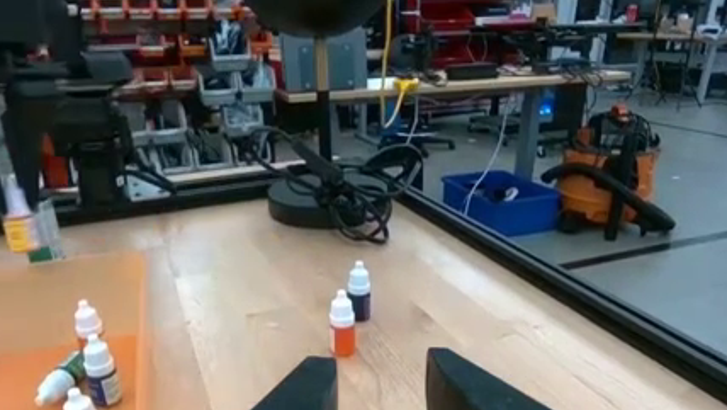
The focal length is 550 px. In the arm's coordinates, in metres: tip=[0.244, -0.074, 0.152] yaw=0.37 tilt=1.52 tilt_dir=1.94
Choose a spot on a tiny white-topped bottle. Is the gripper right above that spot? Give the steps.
Tiny white-topped bottle: at (85, 317)
Spot straight below the gripper: below the picture
Gap right in the picture ≈ -0.177 m
Gap up in the picture ≈ 0.230 m
Picture right, in the arm's axes = (cos(yaw), sin(yaw)) = (cos(0.37), sin(0.37)) = (0.932, 0.362)
Picture up, in the arm's axes = (-sin(yaw), cos(yaw)) = (-0.362, 0.932)
Move = gap right · picture right + gap up · picture up = -0.177 · (0.932, 0.362) + 0.230 · (-0.362, 0.932) = (-0.248, 0.150) m
Target = tip + move = (0.244, -0.074) + (-0.248, 0.150) = (-0.004, 0.076) m
Distance to move = √((-0.248)² + 0.150²) = 0.290 m
Lined up (within 0.02 m)? 0.290 ≥ 0.02, so no
